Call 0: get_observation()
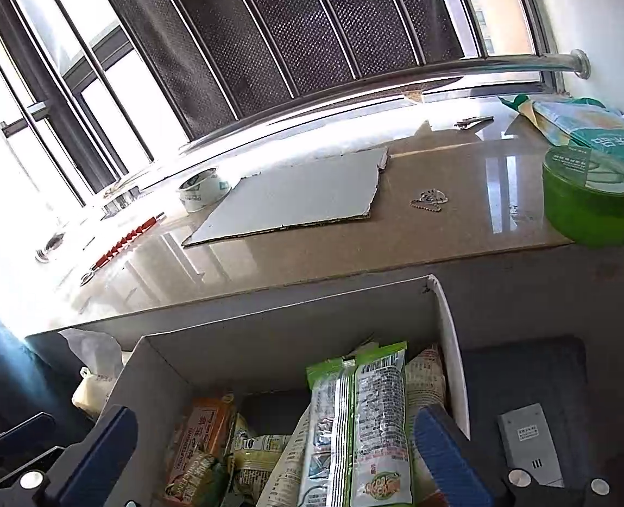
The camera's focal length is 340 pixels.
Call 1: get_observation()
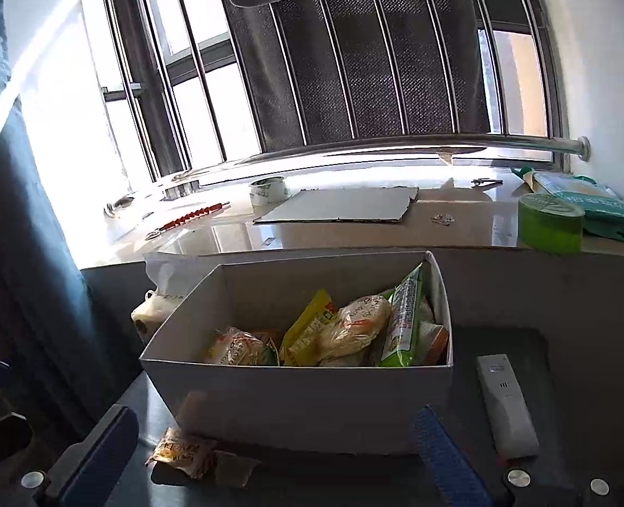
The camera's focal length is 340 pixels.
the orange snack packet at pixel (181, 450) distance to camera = 0.283 metres.
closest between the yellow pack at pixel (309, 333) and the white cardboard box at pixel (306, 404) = The white cardboard box.
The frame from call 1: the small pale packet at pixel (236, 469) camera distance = 0.267 metres.
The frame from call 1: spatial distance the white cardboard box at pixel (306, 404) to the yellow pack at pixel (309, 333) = 0.091 metres.
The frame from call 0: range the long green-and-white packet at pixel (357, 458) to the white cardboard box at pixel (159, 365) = 0.241 metres.
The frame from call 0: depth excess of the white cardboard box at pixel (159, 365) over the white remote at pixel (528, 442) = 0.113 metres.
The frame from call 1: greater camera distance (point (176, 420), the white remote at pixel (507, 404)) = Point (176, 420).
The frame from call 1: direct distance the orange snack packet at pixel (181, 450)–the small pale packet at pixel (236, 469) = 0.066 metres.
